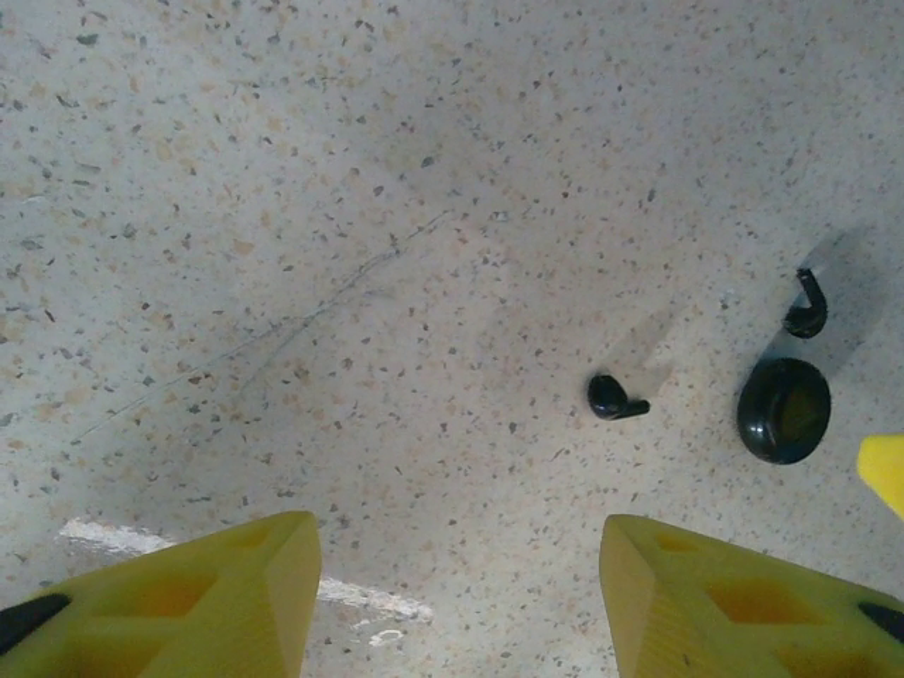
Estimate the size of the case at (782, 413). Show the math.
True size ≈ 4.8 cm
Opposite edges: (766, 461), (800, 360)
Size in the image = √((800 − 766)² + (461 − 360)²) = 107 px
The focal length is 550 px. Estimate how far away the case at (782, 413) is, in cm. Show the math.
Depth = focal length × true size / size in the image = 550 × 4.8 / 107 = 24.7 cm
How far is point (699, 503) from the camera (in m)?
0.253
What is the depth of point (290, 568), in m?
0.079
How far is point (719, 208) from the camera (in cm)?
23.2
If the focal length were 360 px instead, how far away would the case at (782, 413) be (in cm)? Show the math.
Depth = focal length × true size / size in the image = 360 × 4.8 / 107 = 16.1 cm
